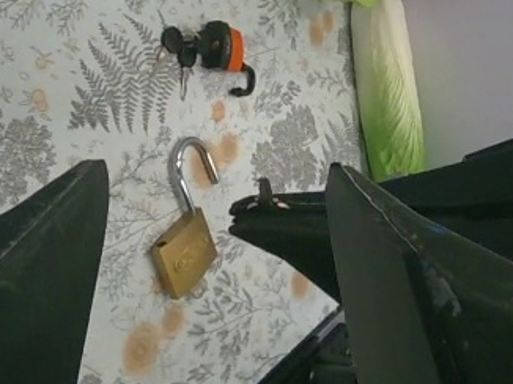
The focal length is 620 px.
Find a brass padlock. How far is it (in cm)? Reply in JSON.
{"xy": [183, 252], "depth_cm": 52.3}
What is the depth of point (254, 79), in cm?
64.7
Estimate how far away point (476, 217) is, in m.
0.217
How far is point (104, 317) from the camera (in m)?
0.468
